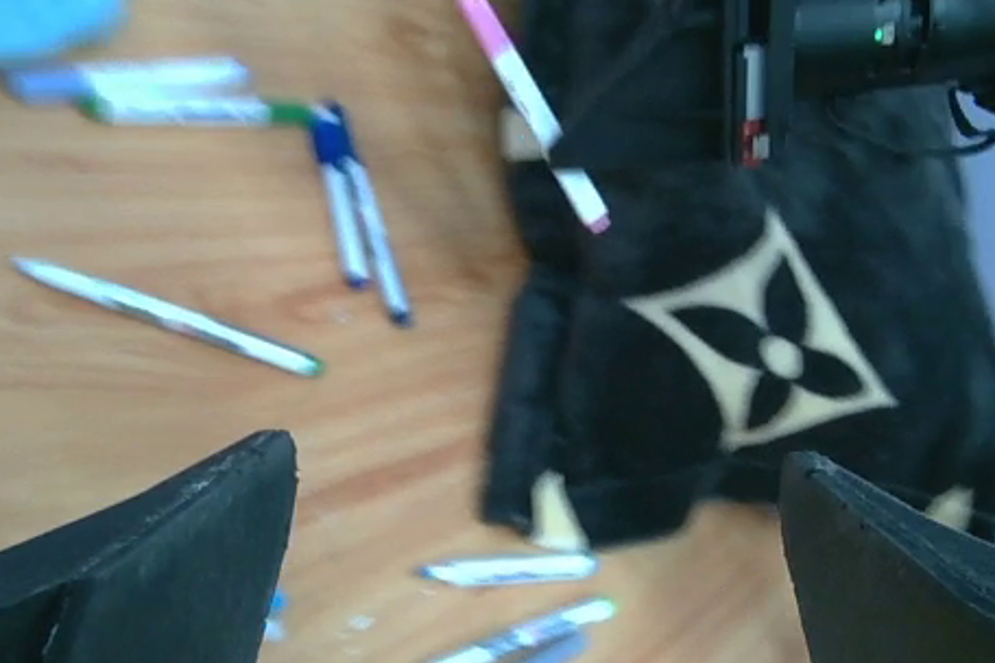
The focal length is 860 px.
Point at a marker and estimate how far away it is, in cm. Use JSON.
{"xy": [182, 321], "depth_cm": 36.0}
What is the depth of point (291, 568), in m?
0.351
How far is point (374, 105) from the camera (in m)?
0.527
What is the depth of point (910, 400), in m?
0.501
